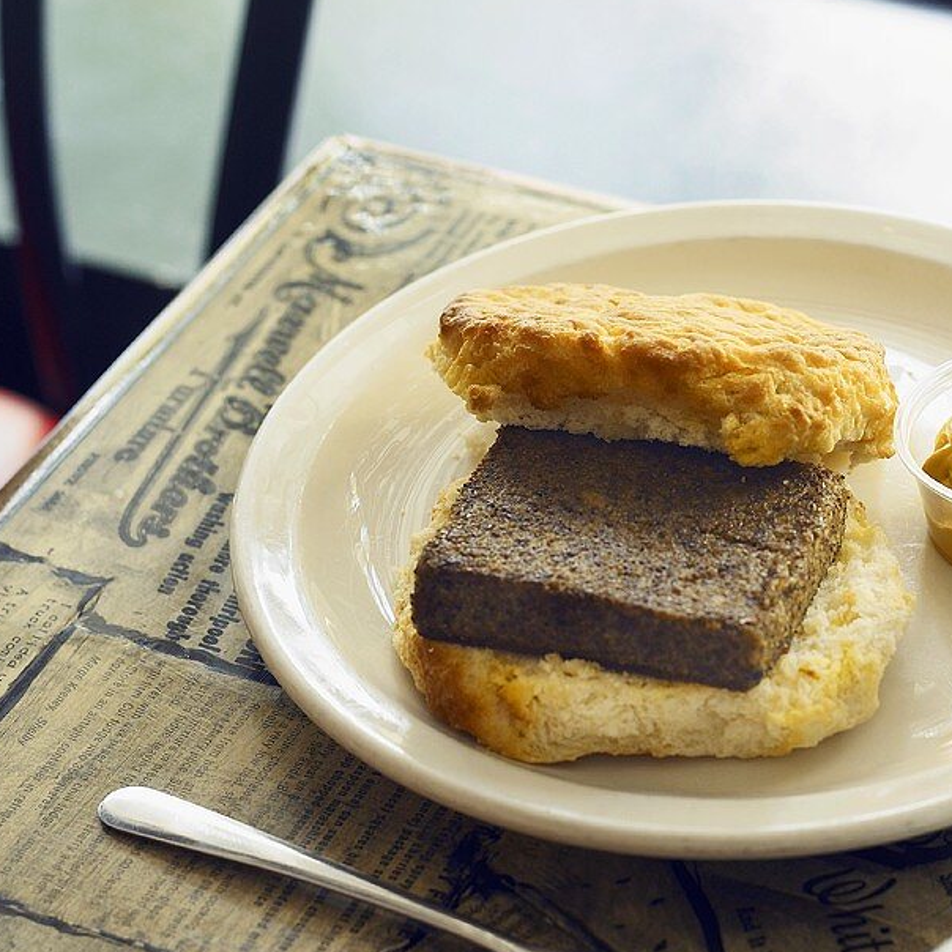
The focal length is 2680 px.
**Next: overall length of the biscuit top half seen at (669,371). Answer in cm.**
11

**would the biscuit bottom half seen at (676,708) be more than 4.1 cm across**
Yep

